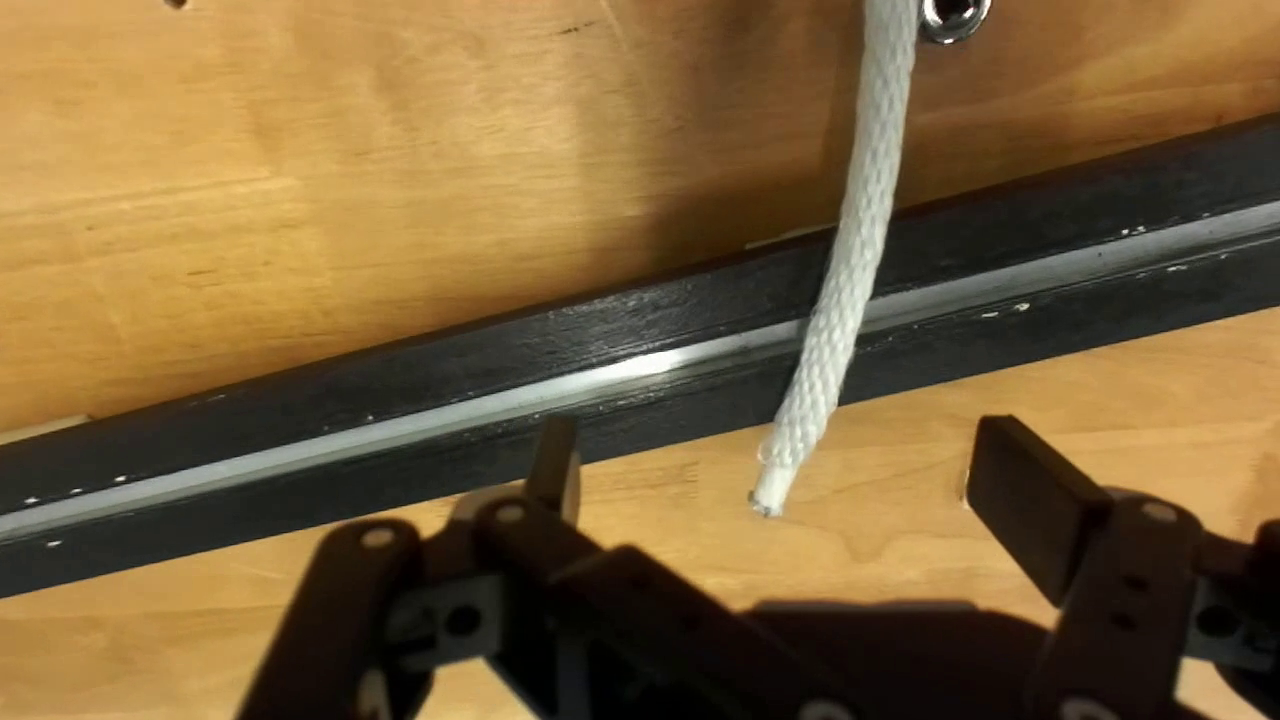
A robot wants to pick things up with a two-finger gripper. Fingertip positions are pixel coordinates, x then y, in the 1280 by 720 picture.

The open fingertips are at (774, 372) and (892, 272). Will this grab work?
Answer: No

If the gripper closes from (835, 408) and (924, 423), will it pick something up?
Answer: No

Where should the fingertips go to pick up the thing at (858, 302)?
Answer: [[768, 358], [866, 374]]

